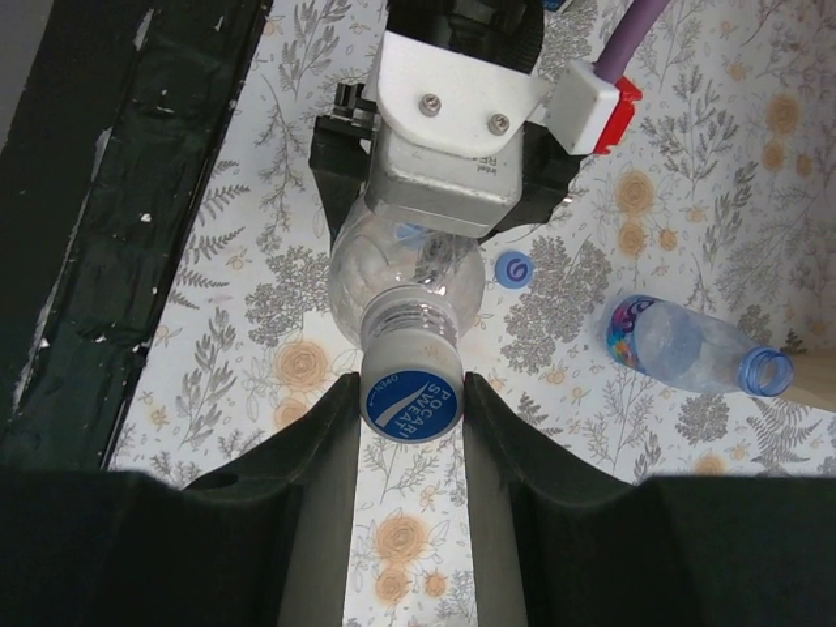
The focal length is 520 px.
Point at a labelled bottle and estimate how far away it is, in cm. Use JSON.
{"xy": [692, 352], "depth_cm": 35.1}
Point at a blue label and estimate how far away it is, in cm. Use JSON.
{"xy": [410, 404], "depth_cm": 13.8}
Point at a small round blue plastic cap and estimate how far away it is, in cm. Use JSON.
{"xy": [515, 267], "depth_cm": 42.7}
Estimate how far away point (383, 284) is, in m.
0.175
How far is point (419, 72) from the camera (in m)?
0.138
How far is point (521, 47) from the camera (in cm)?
20.3
